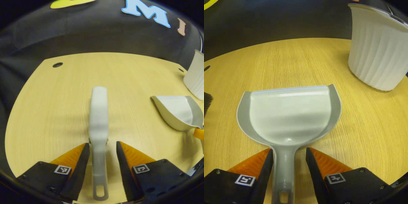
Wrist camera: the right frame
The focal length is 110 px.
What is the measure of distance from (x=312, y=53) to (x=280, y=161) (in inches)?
14.57

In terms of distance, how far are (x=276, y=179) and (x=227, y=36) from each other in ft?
2.083

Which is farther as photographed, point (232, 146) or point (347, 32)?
point (347, 32)

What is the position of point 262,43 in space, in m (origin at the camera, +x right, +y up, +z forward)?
(-0.203, 0.336, 0.426)

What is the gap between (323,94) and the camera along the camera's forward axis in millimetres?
227

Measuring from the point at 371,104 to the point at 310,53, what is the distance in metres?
0.276

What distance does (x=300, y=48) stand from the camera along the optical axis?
37.3cm

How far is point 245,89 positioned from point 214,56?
1.399 feet

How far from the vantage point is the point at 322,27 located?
0.397m

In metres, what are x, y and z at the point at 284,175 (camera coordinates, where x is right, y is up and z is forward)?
(-0.023, -0.105, 0.102)

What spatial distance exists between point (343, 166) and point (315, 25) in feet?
1.881

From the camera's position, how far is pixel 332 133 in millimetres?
189

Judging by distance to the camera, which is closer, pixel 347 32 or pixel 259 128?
pixel 259 128

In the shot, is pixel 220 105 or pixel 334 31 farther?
pixel 334 31

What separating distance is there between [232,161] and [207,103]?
0.202m

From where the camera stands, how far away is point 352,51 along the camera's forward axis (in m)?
0.238

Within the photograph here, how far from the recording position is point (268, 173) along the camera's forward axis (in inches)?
3.42

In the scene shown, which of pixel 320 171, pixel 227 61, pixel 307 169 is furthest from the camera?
pixel 227 61

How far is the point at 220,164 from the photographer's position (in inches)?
5.03

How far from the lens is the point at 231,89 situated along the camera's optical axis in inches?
9.40

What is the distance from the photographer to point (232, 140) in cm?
16.4

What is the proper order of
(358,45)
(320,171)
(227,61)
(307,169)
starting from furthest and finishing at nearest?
(227,61) > (358,45) > (307,169) > (320,171)

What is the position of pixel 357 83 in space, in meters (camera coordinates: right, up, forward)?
(0.142, 0.056, 0.266)
